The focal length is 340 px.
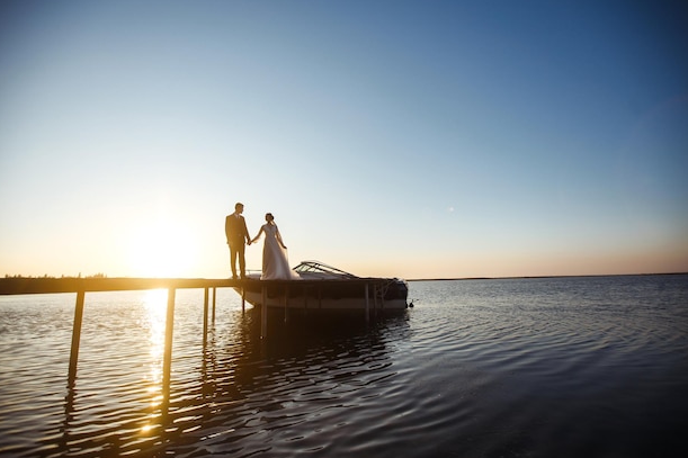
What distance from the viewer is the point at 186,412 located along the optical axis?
256 inches

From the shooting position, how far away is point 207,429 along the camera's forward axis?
5629 millimetres

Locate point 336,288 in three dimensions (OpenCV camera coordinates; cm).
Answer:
(-63, 477, 2658)

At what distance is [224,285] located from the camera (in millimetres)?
13007

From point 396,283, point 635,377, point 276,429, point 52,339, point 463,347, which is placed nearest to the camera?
point 276,429

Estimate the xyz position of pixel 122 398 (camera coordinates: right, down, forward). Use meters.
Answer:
(-4.89, 3.77, 7.42)

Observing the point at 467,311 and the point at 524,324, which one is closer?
the point at 524,324

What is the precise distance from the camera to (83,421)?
6.07m

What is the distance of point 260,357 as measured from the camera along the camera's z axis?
12.2m

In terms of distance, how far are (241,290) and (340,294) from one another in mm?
8938

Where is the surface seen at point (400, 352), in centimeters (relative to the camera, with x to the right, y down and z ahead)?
(204, 453, 1229)

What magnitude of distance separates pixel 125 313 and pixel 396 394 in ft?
124

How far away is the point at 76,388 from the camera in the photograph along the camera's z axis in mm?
8184

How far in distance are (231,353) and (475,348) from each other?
9.39 m

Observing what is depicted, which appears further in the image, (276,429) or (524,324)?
(524,324)

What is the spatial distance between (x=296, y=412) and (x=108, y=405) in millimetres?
3999

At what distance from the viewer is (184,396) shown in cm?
759

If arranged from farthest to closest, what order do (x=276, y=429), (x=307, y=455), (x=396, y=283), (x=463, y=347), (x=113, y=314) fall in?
(x=113, y=314) → (x=396, y=283) → (x=463, y=347) → (x=276, y=429) → (x=307, y=455)

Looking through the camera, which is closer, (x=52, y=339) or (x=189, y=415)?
(x=189, y=415)

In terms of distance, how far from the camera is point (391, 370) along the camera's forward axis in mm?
9586

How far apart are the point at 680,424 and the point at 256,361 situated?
34.2 feet

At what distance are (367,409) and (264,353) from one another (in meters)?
7.40

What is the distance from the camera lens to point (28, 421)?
20.0ft
